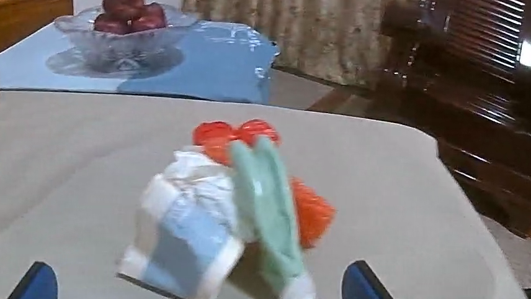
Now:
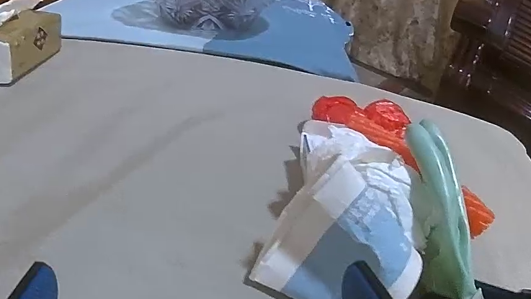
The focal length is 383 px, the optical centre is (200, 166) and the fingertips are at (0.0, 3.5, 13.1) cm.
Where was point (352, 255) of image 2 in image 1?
[175, 248]
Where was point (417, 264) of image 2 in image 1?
[233, 253]
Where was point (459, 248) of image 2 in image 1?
[277, 239]
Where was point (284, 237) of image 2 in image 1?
[136, 239]
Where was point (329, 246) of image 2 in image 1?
[164, 242]
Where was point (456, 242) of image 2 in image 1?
[271, 235]
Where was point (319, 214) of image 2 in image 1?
[150, 219]
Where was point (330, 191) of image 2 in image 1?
[152, 201]
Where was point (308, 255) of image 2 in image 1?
[154, 251]
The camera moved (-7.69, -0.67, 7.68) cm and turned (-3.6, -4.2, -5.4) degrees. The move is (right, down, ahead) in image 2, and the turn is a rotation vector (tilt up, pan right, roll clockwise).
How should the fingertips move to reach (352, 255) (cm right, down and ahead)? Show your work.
In image 1: (175, 248)
Lens distortion: too large to triangulate
Depth by eye ≈ 17.7 cm
Right of the camera ≈ 7.6 cm
Down from the camera ≈ 4.4 cm
From the fingertips = (right, down, depth) - fingertips = (7.6, 4.4, 17.7) - (0.0, 3.5, 13.1) = (7.6, 0.9, 4.6) cm
Would the fingertips close on that exact spot? no
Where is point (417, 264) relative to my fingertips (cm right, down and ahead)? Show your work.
In image 1: (233, 253)
Lens distortion: too large to triangulate
Depth by eye ≈ 16.8 cm
Right of the camera ≈ 11.1 cm
Down from the camera ≈ 5.0 cm
From the fingertips = (right, down, depth) - fingertips = (11.1, 5.0, 16.8) - (0.0, 3.5, 13.1) = (11.1, 1.5, 3.7) cm
Would the fingertips close on that exact spot? no
